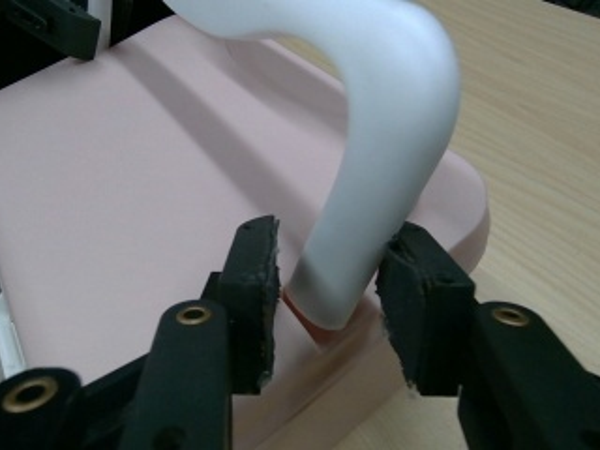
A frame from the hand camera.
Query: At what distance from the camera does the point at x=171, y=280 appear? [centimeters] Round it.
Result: 13 cm
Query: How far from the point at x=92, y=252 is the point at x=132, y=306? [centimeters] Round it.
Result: 3 cm
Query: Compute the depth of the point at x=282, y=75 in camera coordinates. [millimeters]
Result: 192 mm
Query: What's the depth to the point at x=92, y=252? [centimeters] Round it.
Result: 14 cm
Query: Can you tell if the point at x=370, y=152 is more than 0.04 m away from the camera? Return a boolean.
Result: True
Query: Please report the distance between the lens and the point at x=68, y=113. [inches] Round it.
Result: 8 in
